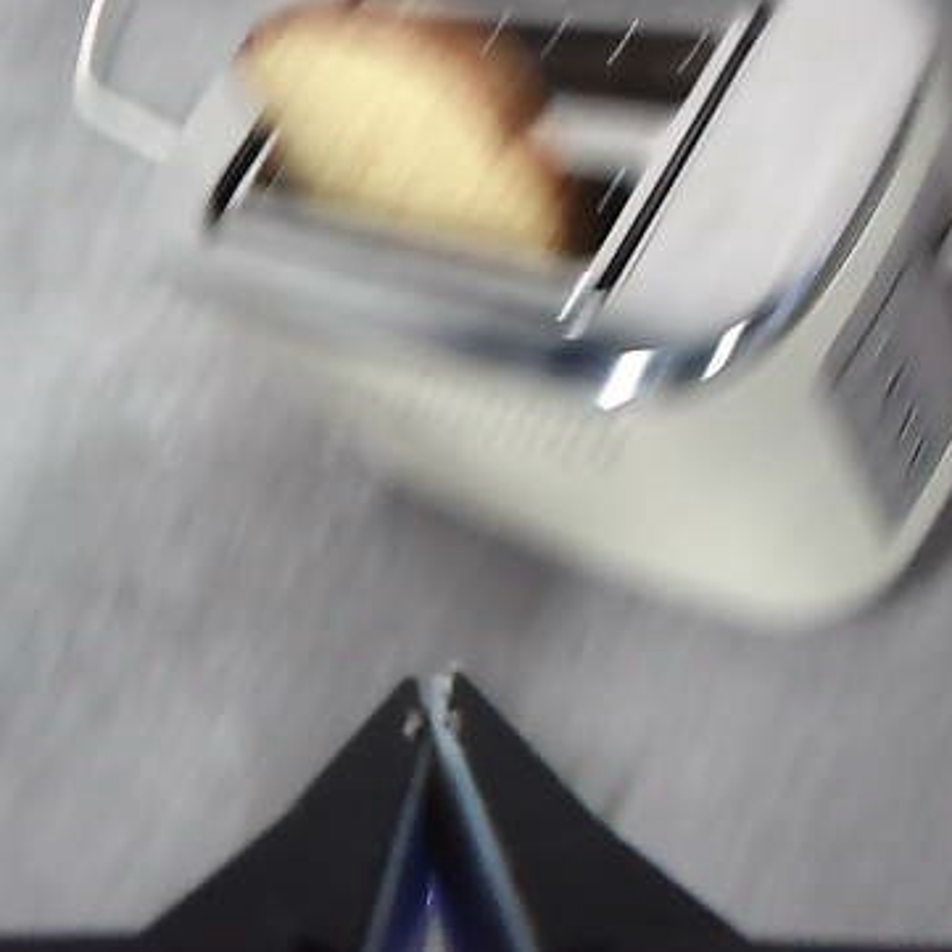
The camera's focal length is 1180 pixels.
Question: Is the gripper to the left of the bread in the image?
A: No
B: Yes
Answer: A

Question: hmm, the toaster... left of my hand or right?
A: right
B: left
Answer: A

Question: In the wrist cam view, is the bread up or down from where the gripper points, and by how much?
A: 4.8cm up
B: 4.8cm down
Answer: A

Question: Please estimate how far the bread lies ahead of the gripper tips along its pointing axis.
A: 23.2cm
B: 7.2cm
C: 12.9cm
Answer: A

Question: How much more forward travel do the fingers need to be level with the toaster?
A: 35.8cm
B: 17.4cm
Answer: B

